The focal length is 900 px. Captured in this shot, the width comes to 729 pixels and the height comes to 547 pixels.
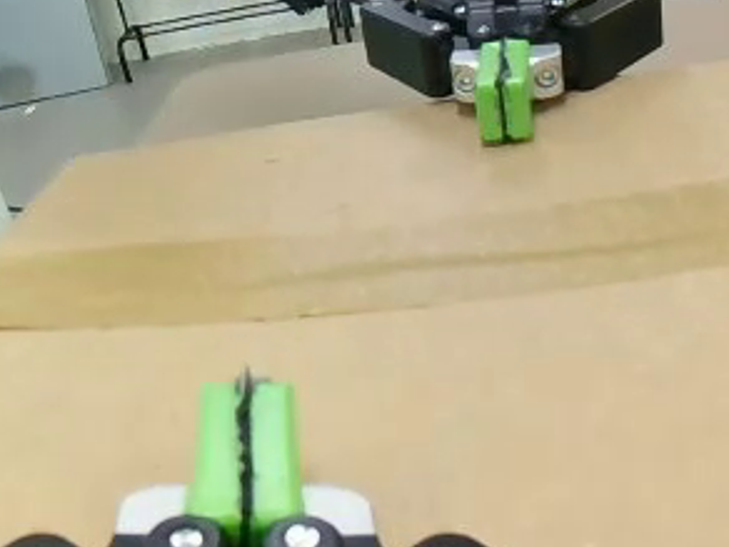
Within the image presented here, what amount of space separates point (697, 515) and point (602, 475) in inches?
0.73

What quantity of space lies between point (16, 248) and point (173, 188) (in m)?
0.063

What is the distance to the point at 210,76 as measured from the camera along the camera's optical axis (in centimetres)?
78.5

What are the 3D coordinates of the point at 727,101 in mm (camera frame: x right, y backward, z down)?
(131, -296, -57)

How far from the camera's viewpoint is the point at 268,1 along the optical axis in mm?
3995

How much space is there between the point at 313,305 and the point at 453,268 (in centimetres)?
3.5

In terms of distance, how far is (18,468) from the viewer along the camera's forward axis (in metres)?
0.168

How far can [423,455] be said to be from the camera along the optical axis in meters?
0.158

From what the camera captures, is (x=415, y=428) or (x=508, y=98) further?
(x=508, y=98)

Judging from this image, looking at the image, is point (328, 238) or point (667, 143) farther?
point (667, 143)

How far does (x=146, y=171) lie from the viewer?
0.328 m

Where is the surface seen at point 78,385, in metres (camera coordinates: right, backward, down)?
(-0.064, -0.193, 0.026)

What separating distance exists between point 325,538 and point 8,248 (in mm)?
193

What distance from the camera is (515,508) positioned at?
0.469 ft

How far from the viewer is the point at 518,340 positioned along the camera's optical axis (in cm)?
18.3

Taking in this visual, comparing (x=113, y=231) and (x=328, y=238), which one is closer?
(x=328, y=238)

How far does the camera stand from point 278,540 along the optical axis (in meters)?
0.110
